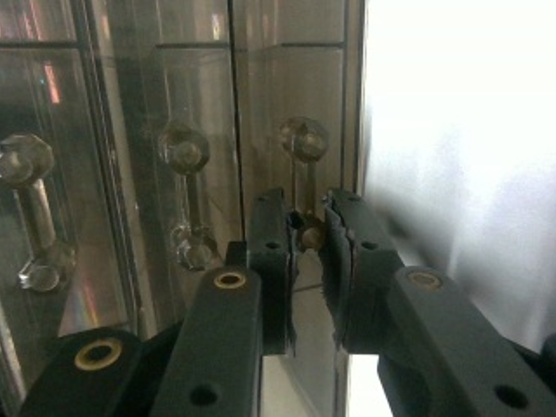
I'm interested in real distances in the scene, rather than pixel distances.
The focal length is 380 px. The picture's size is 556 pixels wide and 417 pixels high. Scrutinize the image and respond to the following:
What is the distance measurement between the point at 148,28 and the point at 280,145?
3.8 cm

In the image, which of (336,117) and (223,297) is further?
(336,117)

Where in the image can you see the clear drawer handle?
[301, 186]

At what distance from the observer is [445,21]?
7.4 centimetres

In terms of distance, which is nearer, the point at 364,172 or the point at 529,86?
the point at 529,86

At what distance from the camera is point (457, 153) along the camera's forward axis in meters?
0.077

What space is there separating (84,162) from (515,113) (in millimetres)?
85

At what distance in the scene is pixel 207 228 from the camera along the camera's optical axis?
94 mm

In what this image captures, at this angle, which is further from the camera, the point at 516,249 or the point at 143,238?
the point at 143,238

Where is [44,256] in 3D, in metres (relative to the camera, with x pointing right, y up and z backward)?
(-0.053, -0.011, -0.084)

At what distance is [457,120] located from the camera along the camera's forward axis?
75 mm

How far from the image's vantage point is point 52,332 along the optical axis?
0.286 ft

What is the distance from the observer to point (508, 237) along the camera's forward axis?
7.0cm

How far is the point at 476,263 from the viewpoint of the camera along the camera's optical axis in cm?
7.7

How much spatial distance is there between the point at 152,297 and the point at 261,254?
0.045 m

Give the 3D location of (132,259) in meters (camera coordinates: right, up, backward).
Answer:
(-0.037, -0.013, -0.095)

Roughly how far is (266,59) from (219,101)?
0.015 m

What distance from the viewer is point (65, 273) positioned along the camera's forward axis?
3.35 inches
